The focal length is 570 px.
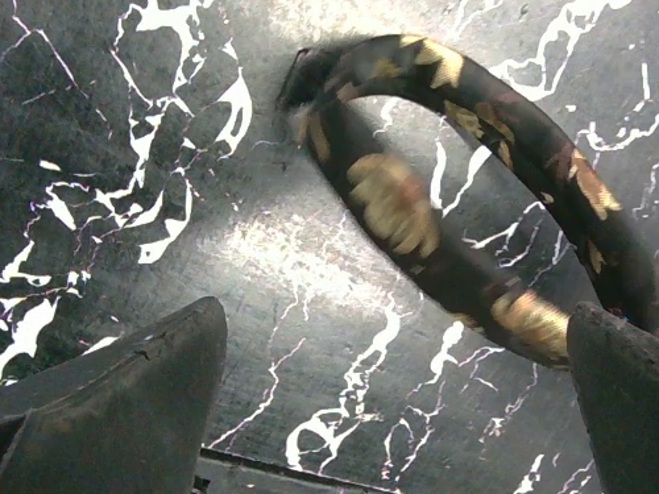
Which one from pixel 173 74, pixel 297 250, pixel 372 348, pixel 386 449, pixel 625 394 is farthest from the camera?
pixel 386 449

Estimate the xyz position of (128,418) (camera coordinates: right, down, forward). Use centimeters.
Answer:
(-3.4, 2.9, 10.2)

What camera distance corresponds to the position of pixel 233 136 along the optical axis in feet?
0.712

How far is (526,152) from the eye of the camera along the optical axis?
22.1 centimetres

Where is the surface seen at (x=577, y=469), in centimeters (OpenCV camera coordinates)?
(14.7, 13.2, 32.1)

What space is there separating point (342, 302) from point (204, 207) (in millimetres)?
70

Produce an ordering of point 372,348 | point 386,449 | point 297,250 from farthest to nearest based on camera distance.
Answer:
point 386,449 → point 372,348 → point 297,250

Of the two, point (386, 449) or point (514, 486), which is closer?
point (386, 449)

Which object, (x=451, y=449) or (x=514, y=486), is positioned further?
(x=514, y=486)

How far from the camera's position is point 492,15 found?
22.3cm

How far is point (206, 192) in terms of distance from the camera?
222mm

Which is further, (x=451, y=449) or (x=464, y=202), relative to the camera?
(x=451, y=449)

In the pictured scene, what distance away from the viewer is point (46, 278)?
0.220m

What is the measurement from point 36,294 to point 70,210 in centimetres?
3.4

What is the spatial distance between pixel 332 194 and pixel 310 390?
0.091m

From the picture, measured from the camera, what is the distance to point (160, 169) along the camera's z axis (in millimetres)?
216

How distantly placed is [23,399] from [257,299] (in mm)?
154

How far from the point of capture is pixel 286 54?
212 millimetres

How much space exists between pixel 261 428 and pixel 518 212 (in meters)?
0.152

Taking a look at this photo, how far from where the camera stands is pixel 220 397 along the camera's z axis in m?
0.252

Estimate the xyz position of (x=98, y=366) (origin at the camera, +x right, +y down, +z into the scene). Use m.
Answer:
(-0.039, 0.020, 0.102)

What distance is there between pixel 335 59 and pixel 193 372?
13.4cm

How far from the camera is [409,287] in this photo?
255mm
